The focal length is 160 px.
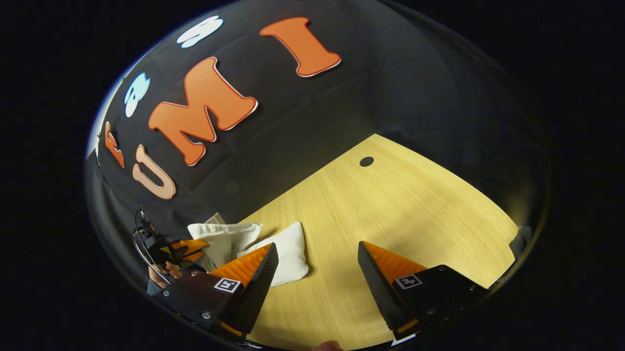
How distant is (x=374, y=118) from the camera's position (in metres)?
0.561

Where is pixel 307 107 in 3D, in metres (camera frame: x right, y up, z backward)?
(-0.019, 0.263, -0.453)

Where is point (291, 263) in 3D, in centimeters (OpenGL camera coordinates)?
(-5.7, -24.2, -33.7)

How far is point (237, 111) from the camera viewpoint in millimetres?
385

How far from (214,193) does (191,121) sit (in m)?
0.341

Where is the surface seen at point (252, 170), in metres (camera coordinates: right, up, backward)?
(-0.227, 0.037, -0.540)

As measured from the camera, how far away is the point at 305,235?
418mm

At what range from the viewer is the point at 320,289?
0.262 metres

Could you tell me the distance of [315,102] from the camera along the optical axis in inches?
17.58

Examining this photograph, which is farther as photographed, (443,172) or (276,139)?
(276,139)

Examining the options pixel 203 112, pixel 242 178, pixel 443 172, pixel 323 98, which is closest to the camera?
pixel 443 172

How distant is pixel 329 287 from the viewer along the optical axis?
0.843 feet

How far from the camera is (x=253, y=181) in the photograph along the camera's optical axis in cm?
57.3

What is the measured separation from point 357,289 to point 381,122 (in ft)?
2.202

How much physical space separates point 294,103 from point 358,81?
251 millimetres

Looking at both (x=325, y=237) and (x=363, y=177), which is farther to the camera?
(x=363, y=177)

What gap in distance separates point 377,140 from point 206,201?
0.788m

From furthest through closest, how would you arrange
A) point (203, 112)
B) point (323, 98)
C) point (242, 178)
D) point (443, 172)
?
point (242, 178)
point (323, 98)
point (203, 112)
point (443, 172)

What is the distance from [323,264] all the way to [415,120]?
0.686 m

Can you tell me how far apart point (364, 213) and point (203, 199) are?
0.625m

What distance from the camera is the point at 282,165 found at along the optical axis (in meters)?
0.572

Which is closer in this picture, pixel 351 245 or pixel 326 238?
pixel 351 245

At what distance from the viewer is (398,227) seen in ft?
0.941
